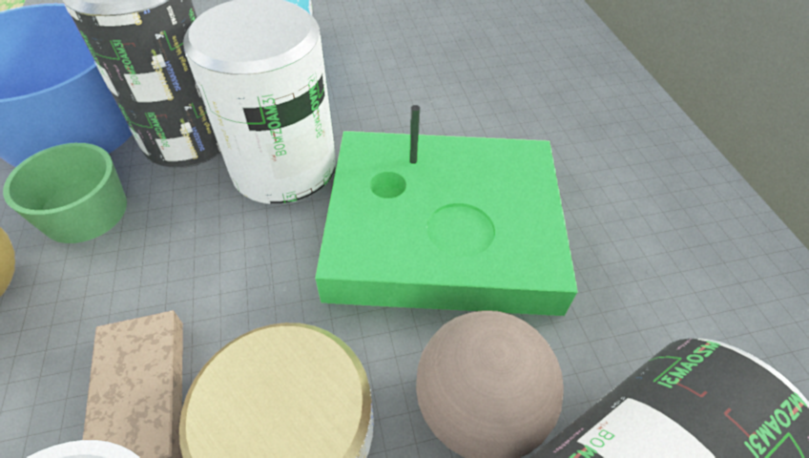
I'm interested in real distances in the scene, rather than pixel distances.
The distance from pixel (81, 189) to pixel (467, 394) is 30 cm.
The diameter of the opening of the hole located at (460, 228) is 4 cm.
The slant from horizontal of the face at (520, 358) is 14 degrees.
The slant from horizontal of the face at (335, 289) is 90 degrees.
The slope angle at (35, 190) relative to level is 83 degrees.
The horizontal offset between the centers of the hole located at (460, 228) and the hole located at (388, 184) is 6 cm.
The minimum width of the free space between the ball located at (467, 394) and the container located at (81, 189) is 22 cm.
